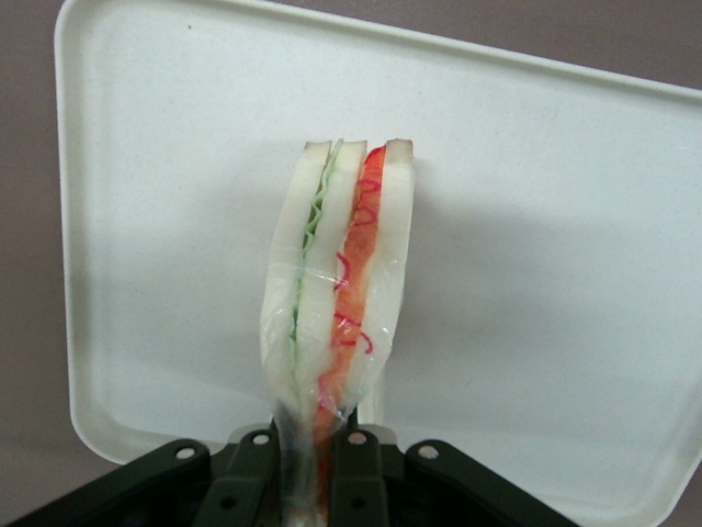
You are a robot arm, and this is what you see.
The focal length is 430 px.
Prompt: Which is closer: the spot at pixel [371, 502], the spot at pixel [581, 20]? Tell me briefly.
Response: The nearer one is the spot at pixel [371, 502].

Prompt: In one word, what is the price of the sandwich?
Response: Unknown

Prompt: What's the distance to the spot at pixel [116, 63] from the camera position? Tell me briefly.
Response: Somewhere near 201 mm.

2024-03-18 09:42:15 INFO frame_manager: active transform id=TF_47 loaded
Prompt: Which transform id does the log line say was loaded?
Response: TF_47

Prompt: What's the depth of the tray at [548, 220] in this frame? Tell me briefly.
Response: Maybe 221 mm.

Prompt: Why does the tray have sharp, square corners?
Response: The tray's corners are actually rounded, not sharp and square.

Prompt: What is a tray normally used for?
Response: A tray is normally used for carrying or holding food and other items.

